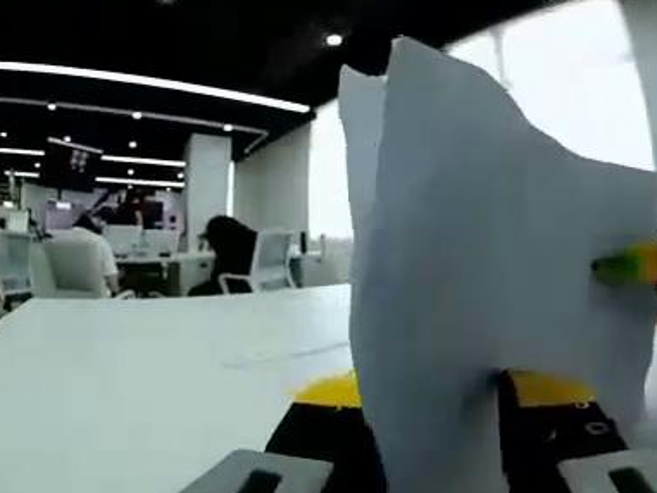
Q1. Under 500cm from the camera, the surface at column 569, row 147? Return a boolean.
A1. true

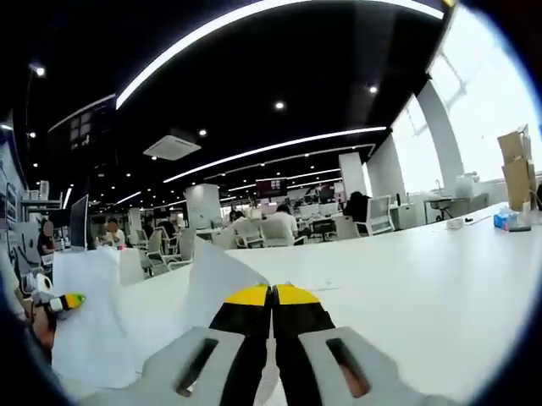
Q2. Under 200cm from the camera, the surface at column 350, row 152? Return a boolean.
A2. false

